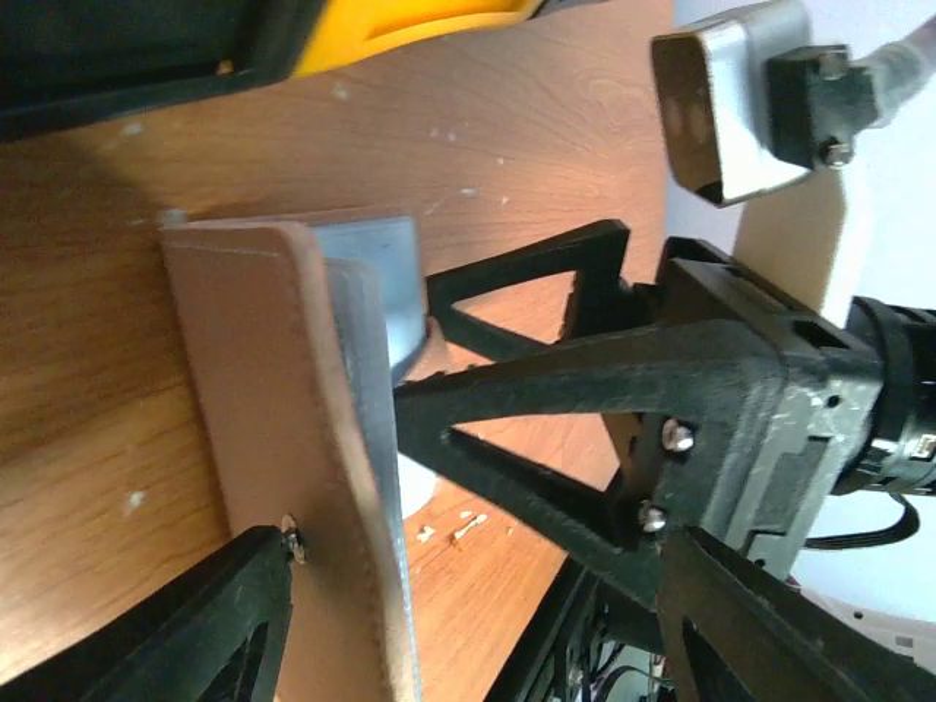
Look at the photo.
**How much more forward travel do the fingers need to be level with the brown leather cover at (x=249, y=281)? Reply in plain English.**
1.8 cm.

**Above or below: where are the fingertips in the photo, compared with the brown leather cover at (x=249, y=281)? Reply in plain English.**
In the photo, the fingertips are below the brown leather cover at (x=249, y=281).

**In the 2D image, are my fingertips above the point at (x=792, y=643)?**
Yes.

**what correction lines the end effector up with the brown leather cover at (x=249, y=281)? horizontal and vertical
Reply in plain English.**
3.7 cm to the left and 4.3 cm up to line up with the brown leather cover at (x=249, y=281).

